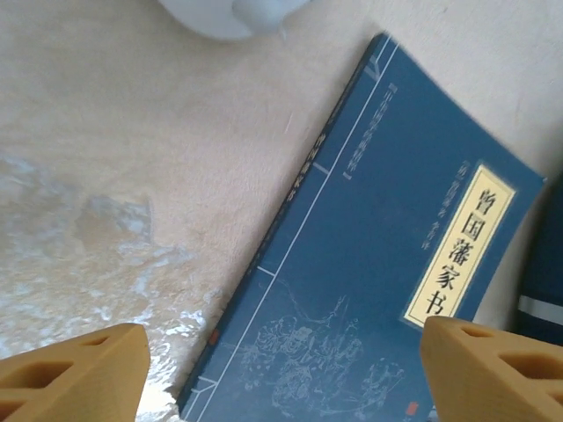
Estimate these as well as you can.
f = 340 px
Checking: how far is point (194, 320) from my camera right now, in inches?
Depth: 5.6 in.
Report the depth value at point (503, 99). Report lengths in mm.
203 mm or so.
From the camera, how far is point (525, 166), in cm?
Somewhere near 19.4 cm.
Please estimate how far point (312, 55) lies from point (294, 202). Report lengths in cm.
Approximately 6.4 cm.
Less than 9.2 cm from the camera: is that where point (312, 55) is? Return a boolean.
false
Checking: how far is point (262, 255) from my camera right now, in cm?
It's 14.2 cm away.
